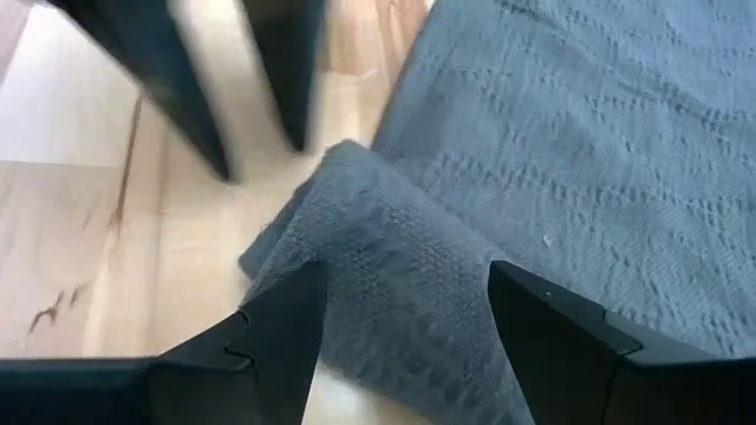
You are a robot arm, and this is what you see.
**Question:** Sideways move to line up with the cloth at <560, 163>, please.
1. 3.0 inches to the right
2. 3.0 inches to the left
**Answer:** 1.

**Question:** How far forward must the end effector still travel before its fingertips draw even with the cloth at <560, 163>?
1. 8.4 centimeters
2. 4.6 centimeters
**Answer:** 1.

